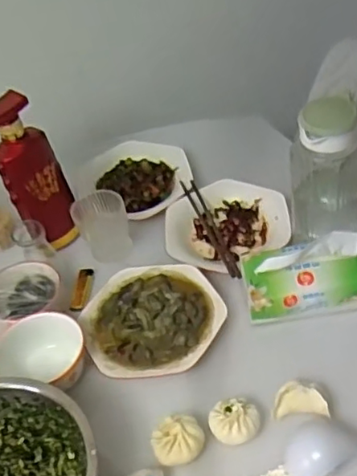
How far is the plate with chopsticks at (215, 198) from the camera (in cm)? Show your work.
Endpoints: (165, 226), (291, 226)
Actual size ≈ 20.5 cm
Size in the image = 291 − 165 = 126 px
Focal length ≈ 600 px
Depth = focal length × actual size ÷ size in the image = 600 × 20.5 ÷ 126 = 97.6 cm
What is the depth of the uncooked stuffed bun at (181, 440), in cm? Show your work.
Endpoints: (150, 440), (205, 440)
Actual size ≈ 6.8 cm
Size in the image = 205 − 150 = 55 px
Depth = focal length × actual size ÷ size in the image = 600 × 6.8 ÷ 55 = 74.2 cm
